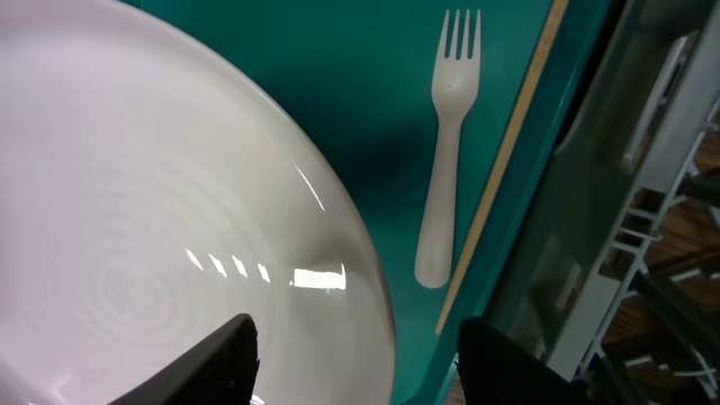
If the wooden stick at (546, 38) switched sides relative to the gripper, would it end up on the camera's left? Yes.
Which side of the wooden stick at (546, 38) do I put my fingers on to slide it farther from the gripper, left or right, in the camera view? Left.
